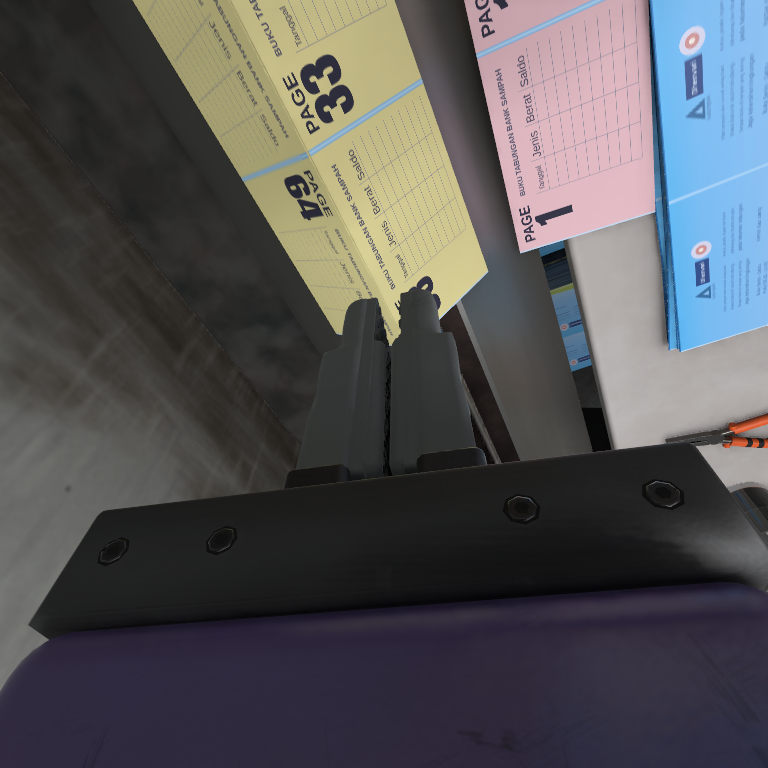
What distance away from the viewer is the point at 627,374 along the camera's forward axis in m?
0.494

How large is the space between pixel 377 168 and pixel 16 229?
879 millimetres

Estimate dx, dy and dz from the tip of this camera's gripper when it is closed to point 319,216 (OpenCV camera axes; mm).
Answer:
(-51, -103, 170)

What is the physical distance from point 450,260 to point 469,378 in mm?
125

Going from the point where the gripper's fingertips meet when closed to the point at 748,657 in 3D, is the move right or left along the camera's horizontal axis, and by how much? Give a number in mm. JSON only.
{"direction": "right", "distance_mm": 30}

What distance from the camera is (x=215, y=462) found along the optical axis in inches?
44.72

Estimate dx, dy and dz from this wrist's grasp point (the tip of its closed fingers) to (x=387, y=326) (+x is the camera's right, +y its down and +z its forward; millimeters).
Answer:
(-1, -29, 213)

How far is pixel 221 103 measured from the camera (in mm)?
310

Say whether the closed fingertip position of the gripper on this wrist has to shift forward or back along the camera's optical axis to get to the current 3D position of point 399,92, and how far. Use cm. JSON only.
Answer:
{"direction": "forward", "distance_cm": 16.1}

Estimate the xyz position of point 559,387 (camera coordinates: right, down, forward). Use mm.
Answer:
(209, 4, 532)

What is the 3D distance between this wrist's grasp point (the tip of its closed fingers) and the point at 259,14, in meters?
0.222

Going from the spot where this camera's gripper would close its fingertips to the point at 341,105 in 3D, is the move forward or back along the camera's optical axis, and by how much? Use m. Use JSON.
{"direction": "forward", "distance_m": 0.136}

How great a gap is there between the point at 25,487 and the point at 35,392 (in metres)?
0.167

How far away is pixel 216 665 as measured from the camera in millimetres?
51

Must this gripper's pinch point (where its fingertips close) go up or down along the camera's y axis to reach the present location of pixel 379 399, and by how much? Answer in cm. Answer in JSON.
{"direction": "down", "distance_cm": 2.2}

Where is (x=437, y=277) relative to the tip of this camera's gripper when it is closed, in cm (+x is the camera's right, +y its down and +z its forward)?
(4.0, -7.0, 21.9)

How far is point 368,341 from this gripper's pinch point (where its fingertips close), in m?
0.031

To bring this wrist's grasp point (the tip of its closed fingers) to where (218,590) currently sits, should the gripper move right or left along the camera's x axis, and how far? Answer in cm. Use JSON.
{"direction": "left", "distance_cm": 2.6}

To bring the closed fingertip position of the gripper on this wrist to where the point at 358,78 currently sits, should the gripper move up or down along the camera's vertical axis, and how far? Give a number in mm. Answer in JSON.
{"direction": "up", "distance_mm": 182}

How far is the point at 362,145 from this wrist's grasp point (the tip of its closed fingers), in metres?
0.210
